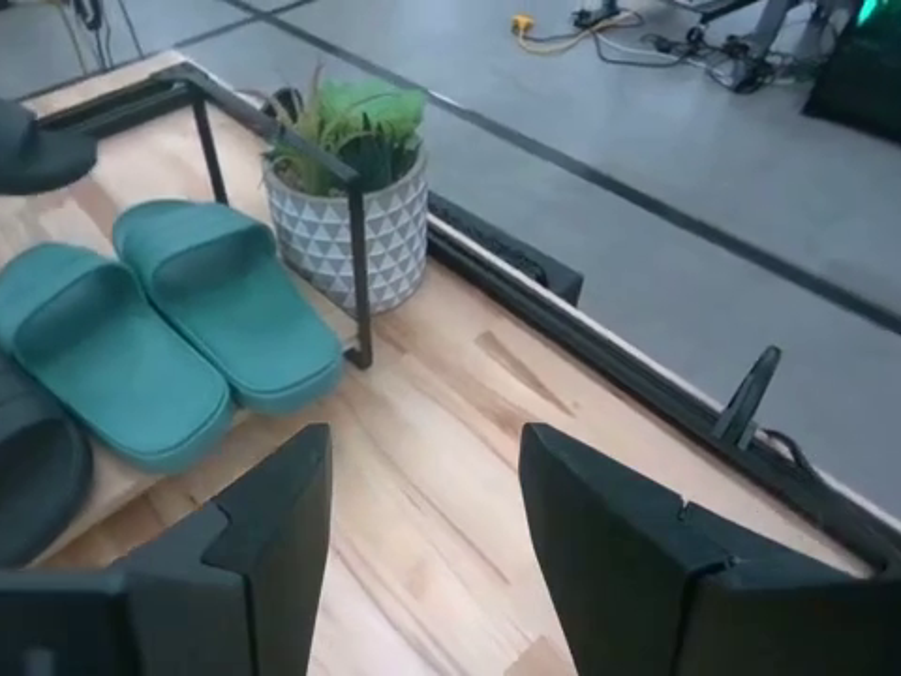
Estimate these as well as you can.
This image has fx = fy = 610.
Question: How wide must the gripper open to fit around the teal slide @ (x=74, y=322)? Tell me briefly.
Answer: The teal slide @ (x=74, y=322) is roughly 3.5 inches across.

